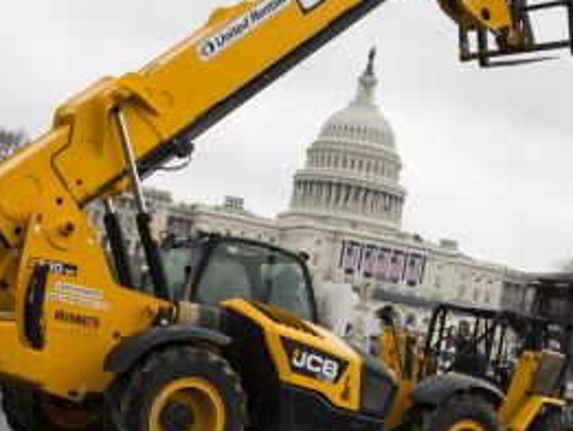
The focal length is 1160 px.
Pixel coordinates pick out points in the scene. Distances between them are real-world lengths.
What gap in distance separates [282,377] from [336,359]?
0.52m

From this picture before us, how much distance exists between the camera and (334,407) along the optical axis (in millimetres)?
9424

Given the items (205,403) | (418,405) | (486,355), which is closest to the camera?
(205,403)

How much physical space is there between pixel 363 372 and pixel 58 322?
257cm

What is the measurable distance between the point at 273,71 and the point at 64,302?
2.81m

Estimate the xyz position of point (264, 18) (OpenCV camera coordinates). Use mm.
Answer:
(-184, -1691, 10109)

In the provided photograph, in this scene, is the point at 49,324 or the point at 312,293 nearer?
the point at 49,324

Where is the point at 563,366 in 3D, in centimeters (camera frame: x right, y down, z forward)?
(342, 186, 1411)

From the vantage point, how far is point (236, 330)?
959 cm

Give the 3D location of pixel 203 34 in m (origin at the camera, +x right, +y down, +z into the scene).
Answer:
(-0.70, -1.53, 9.94)

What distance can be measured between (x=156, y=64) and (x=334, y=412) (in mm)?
3208

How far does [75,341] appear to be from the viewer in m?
8.97

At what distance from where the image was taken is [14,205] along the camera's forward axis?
896 cm

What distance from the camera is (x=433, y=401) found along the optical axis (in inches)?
402

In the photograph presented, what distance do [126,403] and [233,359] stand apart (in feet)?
4.24

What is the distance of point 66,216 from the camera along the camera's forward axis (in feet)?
29.9

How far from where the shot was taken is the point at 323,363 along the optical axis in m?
9.41

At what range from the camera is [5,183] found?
354 inches

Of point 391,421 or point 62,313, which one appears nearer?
point 62,313

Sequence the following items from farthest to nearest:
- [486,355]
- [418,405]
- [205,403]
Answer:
[486,355]
[418,405]
[205,403]

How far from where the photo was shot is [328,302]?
3563cm

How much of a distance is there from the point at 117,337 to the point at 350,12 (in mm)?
3630

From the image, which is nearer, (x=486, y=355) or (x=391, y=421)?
(x=391, y=421)
